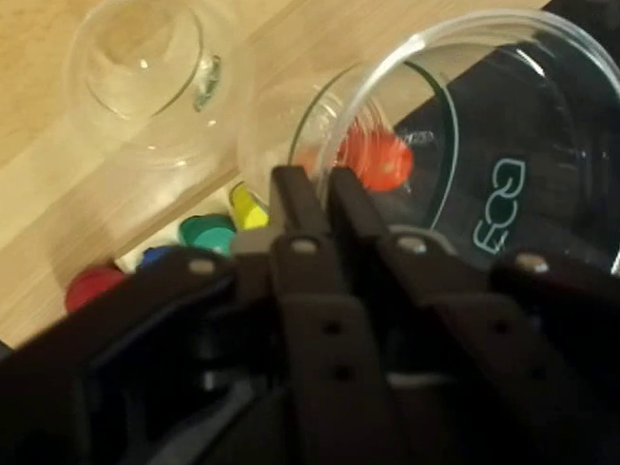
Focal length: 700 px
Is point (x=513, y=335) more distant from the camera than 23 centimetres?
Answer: no
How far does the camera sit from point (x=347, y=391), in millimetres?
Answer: 86 millimetres
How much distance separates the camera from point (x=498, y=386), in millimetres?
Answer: 90 millimetres
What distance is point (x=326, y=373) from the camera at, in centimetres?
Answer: 9.0 centimetres
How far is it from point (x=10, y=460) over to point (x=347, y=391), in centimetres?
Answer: 4.1 centimetres
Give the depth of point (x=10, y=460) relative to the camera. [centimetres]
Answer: 7.9 centimetres
